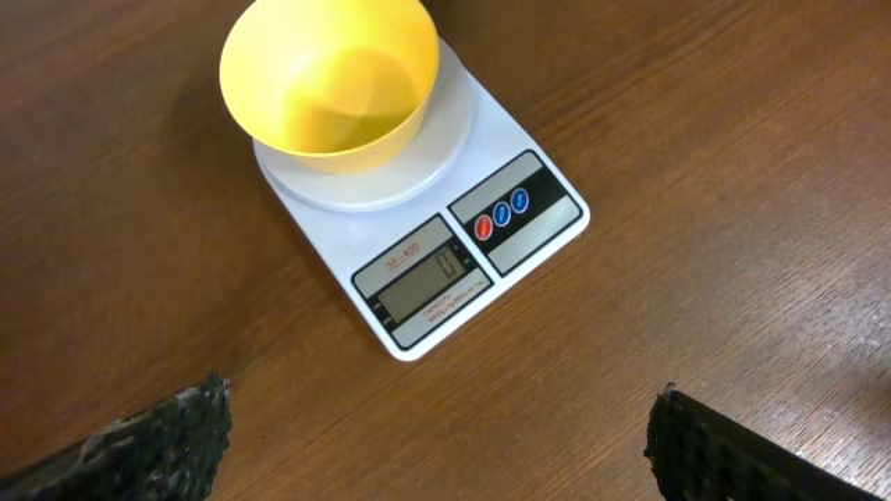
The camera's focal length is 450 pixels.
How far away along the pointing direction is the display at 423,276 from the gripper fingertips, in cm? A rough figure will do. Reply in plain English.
In the pointing direction, the distance still to close between the jaws and the display at 423,276 is 17 centimeters.

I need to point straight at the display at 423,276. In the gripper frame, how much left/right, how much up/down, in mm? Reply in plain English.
Aligning the claw with the display at 423,276 in the gripper's frame takes 13 millimeters to the left and 61 millimeters down.

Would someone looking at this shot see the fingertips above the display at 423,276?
No.

